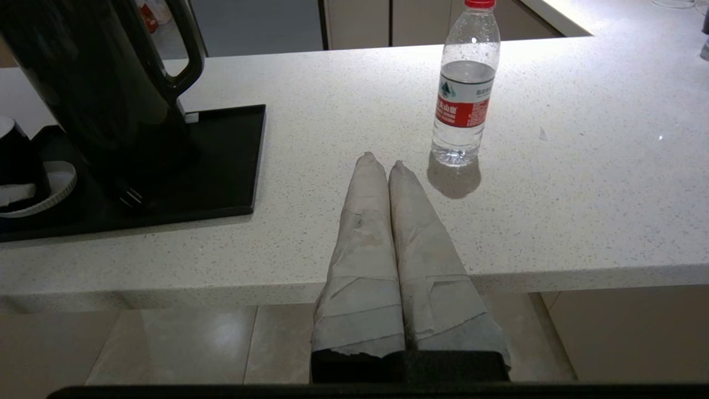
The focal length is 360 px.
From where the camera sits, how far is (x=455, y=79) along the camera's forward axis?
0.39 metres

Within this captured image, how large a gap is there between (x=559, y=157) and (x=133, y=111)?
1.753ft

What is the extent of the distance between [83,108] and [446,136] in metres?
0.42

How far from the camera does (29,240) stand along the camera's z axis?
40.8 cm

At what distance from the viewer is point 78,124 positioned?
40.8 centimetres

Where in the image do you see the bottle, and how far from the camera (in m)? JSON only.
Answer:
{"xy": [465, 94], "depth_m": 0.395}

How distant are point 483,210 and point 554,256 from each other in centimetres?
8.5

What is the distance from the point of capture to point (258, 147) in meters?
0.50

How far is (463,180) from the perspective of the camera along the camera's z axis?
442mm

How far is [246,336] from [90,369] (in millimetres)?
482

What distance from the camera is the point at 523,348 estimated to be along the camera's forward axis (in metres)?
1.01

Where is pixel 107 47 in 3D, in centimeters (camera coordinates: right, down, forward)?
(-26.6, -16.4, 37.4)

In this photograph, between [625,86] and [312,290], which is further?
[625,86]

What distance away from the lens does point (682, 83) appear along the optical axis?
0.58 metres

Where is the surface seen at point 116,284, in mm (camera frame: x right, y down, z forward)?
(-246, 84, 360)

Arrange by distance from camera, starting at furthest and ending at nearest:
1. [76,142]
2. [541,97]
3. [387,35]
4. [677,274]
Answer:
[387,35] > [541,97] > [76,142] > [677,274]

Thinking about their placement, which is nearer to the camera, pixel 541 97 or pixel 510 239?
pixel 510 239

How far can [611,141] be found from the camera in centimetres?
48.3
